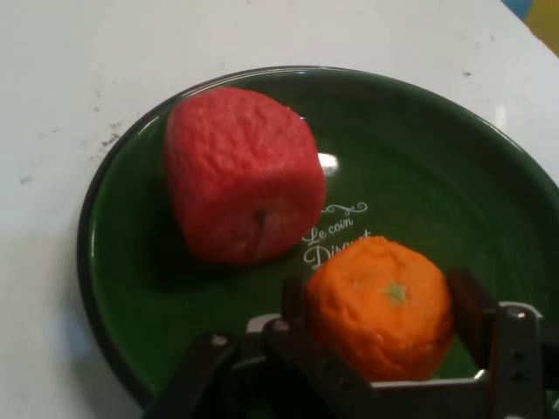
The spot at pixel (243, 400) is 81 mm above the table.
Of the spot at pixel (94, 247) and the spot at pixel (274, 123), the spot at pixel (94, 247) is lower.
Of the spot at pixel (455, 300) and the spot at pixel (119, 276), the spot at pixel (455, 300) is higher.
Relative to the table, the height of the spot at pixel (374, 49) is 0 mm.
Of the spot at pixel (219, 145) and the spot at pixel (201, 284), the spot at pixel (219, 145) is higher.
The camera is 212 mm above the table.
